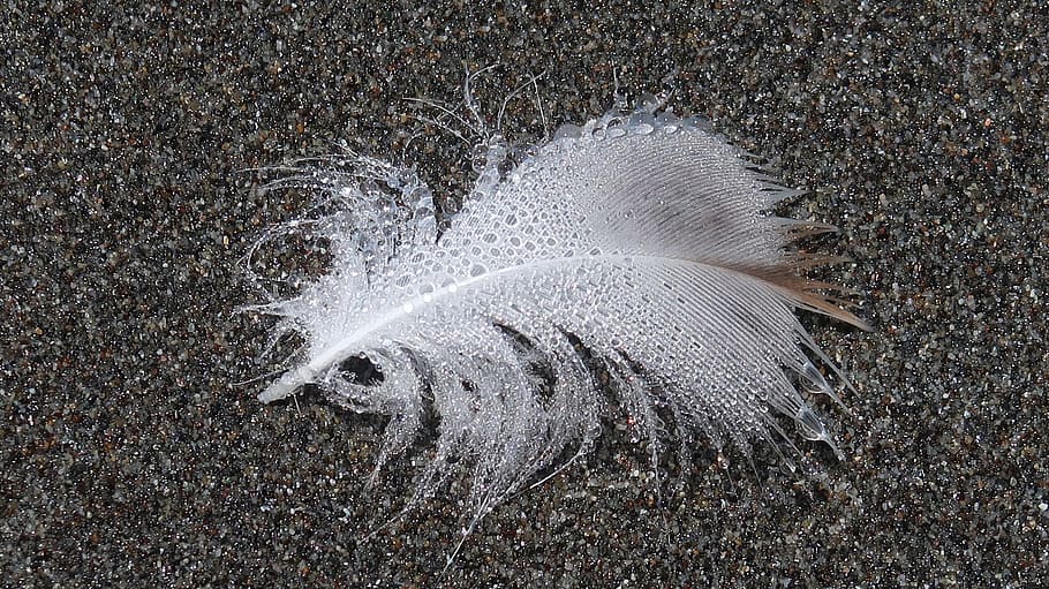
The white feather at (559, 284) measures 3 centimetres across.
From where the picture was taken, the white feather at (559, 284) is about 9 centimetres away.
